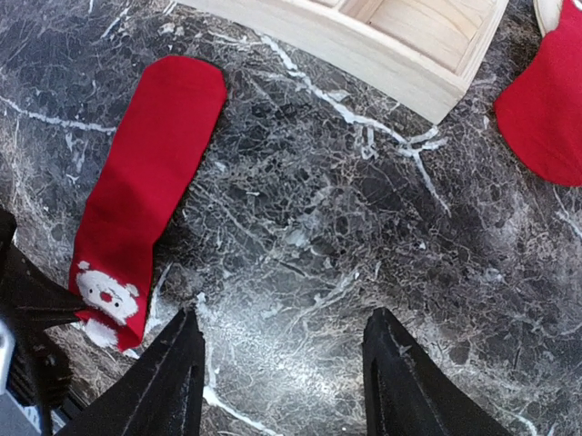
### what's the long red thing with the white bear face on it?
Looks like a red sock

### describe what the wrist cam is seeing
Red fabric items lie on a dark marble-patterned surface near a pale wooden box, with black gripper parts visible at the bottom and left.

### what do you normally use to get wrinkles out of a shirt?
An iron

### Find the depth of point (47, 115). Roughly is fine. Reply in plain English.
Point (47, 115) appears at a camera distance of 238 mm.

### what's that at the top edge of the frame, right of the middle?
A light wooden box with compartments

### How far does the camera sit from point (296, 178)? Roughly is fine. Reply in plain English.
Along the camera's viewing axis, point (296, 178) is 193 mm out.

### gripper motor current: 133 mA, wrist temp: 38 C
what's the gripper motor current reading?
The gripper motor current is 133 mA.

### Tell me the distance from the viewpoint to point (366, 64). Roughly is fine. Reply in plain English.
From the lens, point (366, 64) is about 163 mm away.

